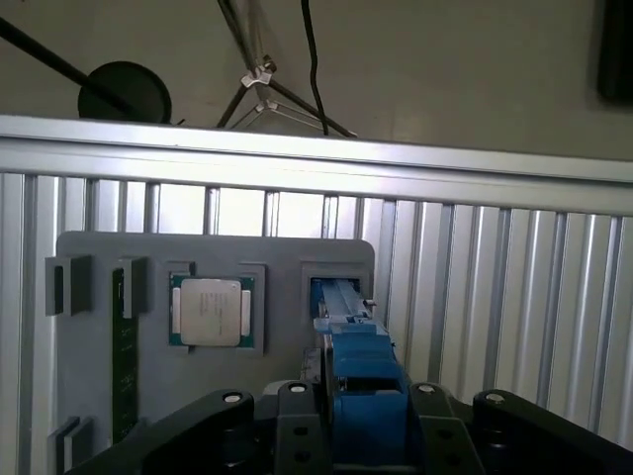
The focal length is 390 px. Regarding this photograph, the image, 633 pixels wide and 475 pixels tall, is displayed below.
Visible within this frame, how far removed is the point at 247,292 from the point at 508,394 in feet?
0.568

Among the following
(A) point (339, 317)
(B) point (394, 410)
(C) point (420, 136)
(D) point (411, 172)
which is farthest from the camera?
(C) point (420, 136)

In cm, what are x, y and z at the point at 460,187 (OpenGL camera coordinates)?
(10.3, 4.0, -28.0)

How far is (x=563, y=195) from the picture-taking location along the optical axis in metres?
0.284

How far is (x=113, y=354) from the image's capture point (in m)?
0.240

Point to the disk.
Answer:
[316,293]

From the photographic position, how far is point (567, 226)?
283 mm

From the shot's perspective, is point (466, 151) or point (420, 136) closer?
point (466, 151)

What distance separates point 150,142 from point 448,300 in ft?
0.772

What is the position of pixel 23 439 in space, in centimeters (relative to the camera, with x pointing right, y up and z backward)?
(-19.5, -13.1, -25.8)

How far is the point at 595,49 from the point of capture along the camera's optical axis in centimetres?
110.8

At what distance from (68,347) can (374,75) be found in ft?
3.374

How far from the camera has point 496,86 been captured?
1095 mm

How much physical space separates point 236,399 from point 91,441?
8.15 inches

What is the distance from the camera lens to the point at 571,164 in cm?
28.4

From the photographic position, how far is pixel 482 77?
43.04 inches

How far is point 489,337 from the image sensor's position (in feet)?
0.924

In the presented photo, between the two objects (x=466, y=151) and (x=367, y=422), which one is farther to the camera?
(x=466, y=151)
